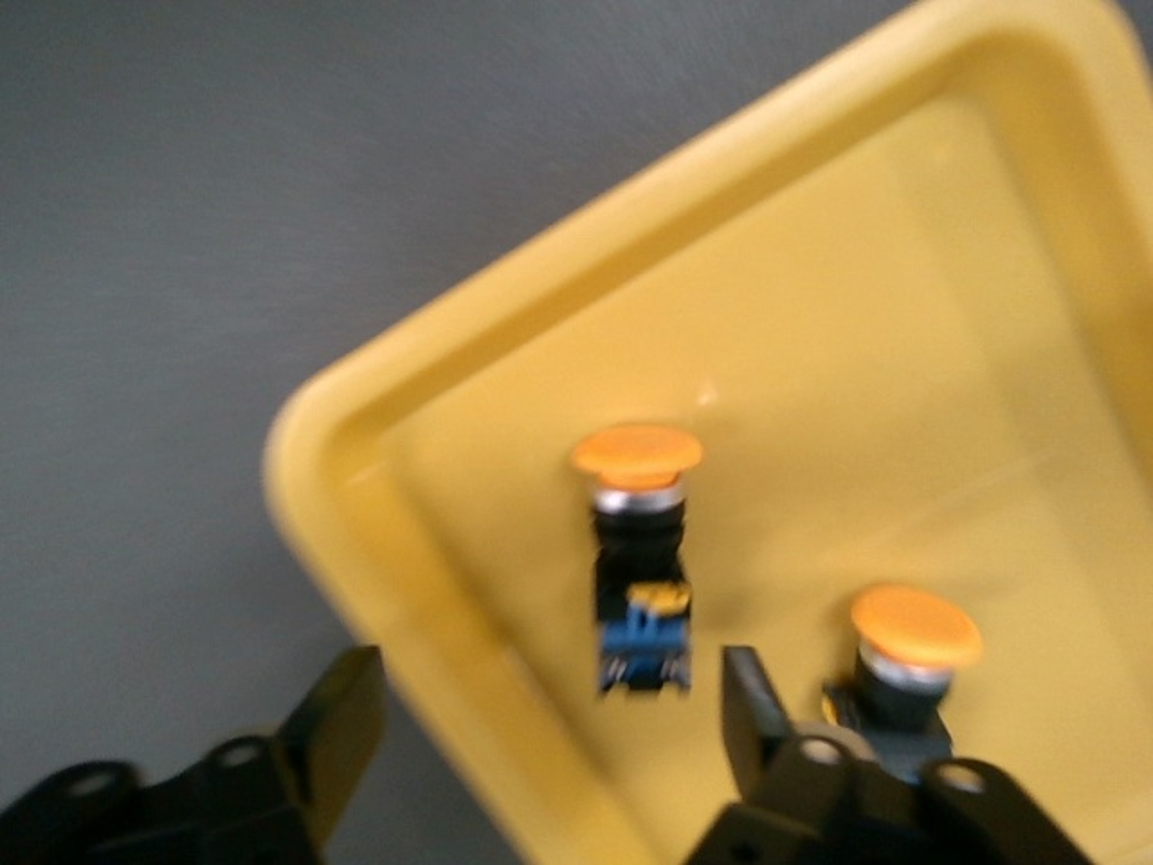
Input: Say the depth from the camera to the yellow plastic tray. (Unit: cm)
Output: 22.0 centimetres
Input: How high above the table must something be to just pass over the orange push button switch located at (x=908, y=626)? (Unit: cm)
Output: 3.5 centimetres
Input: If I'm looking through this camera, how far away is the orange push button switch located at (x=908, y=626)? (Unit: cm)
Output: 22.3 centimetres
